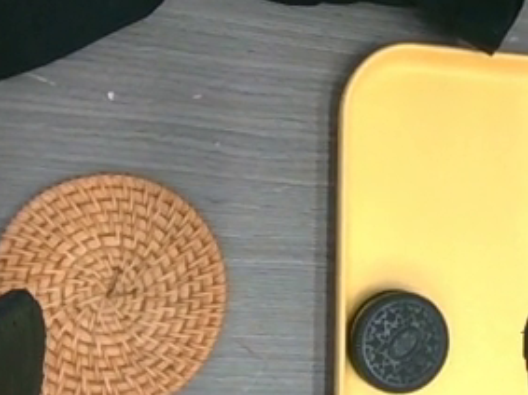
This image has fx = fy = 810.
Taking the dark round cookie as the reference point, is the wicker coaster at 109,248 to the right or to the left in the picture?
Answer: left
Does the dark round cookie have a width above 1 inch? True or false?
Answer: True
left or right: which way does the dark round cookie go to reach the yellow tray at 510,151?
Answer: right
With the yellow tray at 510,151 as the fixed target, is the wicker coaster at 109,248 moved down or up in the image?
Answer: up
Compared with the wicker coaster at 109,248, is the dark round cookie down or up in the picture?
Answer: down
